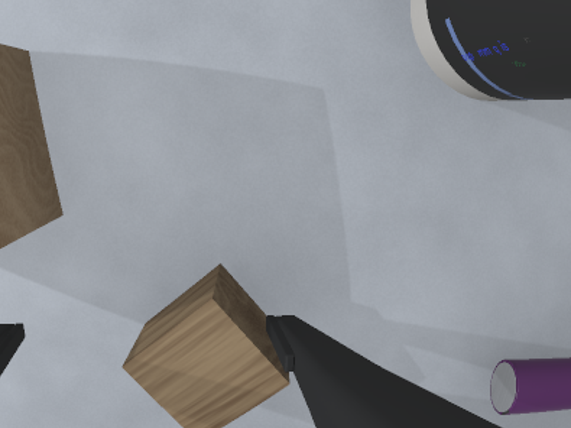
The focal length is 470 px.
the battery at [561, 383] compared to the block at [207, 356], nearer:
The block.
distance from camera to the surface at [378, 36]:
0.141 m.
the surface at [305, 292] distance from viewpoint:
0.156 m.
